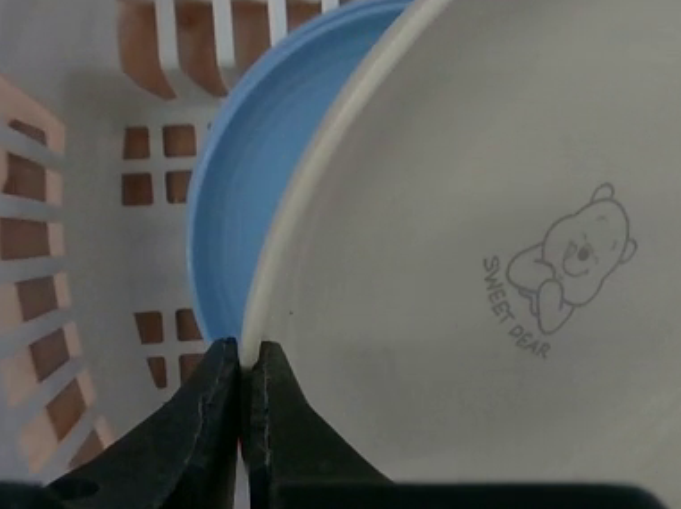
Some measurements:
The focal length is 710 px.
Measure the spot at pixel (395, 268) to the cream plate at (562, 184), straight line. A rough figure will do. Answer: 5 cm.
Let me check the distance from the spot at pixel (658, 172) to the blue plate at (231, 202). A rough figure will do. Answer: 16 cm.
From the camera, how far is the blue plate at (231, 202)? A rough figure will do. Answer: 29 cm.
Give the depth of the cream plate at (562, 184) relative to the camera. A rough figure will do. Answer: 17 cm.
At what distance from the camera does the spot at pixel (47, 99) appear? A rough figure will do. Answer: 26 cm.
How far is the spot at pixel (102, 161) from me, looking through this camera? A rough figure will do. Answer: 32 cm.
